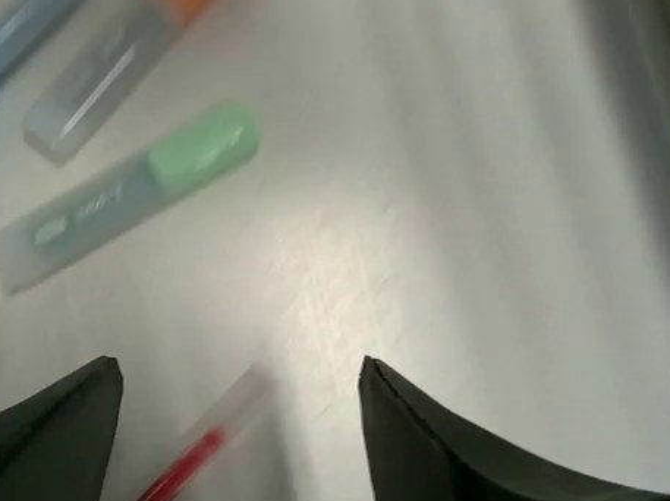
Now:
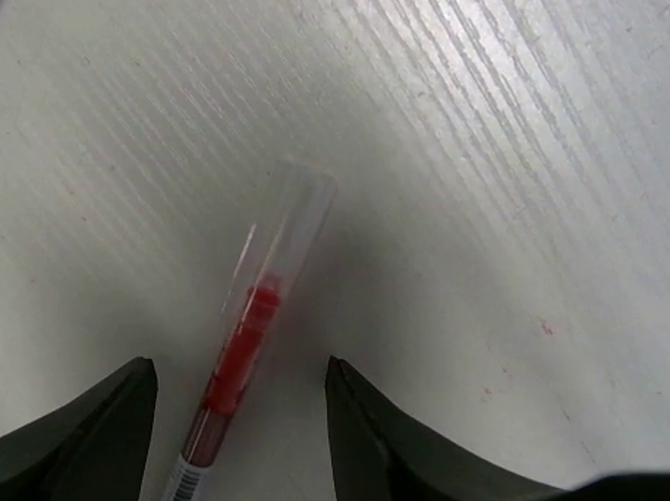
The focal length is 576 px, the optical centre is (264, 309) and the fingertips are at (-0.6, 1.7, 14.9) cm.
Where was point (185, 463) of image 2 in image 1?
out of view
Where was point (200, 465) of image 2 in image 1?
out of view
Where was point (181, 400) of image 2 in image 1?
[128, 489]
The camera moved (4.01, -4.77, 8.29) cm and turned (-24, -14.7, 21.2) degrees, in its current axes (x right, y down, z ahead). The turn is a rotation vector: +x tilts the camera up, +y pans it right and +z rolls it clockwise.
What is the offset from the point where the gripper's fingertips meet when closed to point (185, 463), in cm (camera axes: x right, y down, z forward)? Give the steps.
Same point in image 1: out of view, so can't triangulate
Depth ≈ 15.7 cm
Right of the camera = (x - centre x) * depth / focal length = (185 - 264) * 15.7 / 576 = -2.2 cm
Down from the camera = (y - centre y) * depth / focal length = (463 - 309) * 15.7 / 576 = 4.2 cm
Offset = (right, down, depth) - fingertips = (-2.2, 4.2, 15.7) - (-0.6, 1.7, 14.9) = (-1.6, 2.5, 0.8) cm
Is that point where the fingertips would close? no
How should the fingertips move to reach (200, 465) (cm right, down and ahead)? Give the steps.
Same point in image 1: out of view, so can't triangulate
Depth ≈ 15.7 cm
Right of the camera = (x - centre x) * depth / focal length = (200 - 264) * 15.7 / 576 = -1.7 cm
Down from the camera = (y - centre y) * depth / focal length = (465 - 309) * 15.7 / 576 = 4.3 cm
Offset = (right, down, depth) - fingertips = (-1.7, 4.3, 15.7) - (-0.6, 1.7, 14.9) = (-1.1, 2.6, 0.8) cm
Is that point where the fingertips would close? no
